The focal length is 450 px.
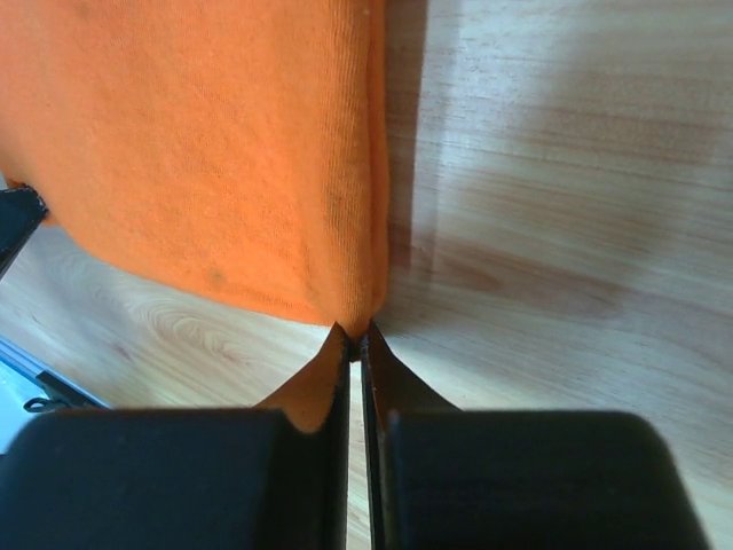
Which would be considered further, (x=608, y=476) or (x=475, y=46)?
(x=475, y=46)

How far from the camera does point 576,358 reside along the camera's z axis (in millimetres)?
113

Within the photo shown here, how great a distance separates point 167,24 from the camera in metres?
0.107

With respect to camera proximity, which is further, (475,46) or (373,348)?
(373,348)

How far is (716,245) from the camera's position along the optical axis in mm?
83

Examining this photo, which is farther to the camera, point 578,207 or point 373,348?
point 373,348

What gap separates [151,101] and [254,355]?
0.117 metres

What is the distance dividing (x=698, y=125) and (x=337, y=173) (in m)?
0.069

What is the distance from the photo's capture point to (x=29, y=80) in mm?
157

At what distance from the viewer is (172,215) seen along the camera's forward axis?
15.1 cm

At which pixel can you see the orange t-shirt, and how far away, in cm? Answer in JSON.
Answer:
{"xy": [206, 149], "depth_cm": 12.5}

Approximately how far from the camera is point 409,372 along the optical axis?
0.318 ft

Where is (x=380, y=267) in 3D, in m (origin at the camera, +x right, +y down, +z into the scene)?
(0.005, -0.001, 0.123)

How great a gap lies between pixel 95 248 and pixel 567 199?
0.637 ft

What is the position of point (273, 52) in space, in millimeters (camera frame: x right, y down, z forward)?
(-19, -48, 96)

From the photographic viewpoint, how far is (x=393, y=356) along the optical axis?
0.108 m

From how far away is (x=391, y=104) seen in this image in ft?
0.332
